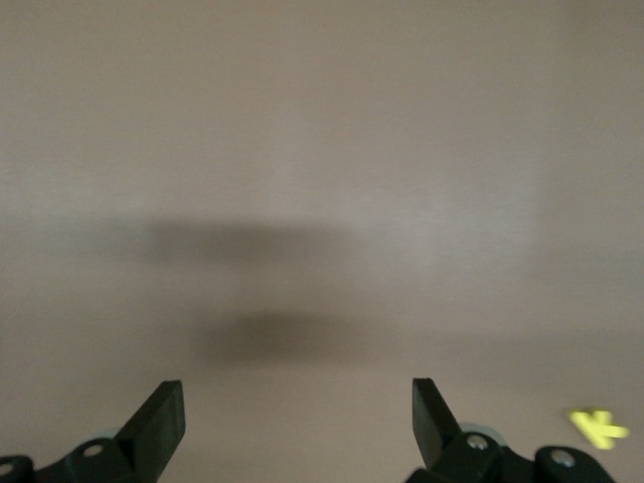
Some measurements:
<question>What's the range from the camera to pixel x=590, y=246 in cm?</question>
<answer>28.1 cm.</answer>
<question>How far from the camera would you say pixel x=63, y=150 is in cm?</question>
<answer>28.6 cm.</answer>
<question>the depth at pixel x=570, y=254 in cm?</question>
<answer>28.2 cm.</answer>
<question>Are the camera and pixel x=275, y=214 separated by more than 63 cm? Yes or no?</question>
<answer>No.</answer>
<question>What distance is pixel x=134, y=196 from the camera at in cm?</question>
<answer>28.6 cm.</answer>
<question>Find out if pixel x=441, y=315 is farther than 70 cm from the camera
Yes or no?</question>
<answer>No.</answer>
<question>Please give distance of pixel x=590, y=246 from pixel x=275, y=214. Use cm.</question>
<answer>23.1 cm.</answer>
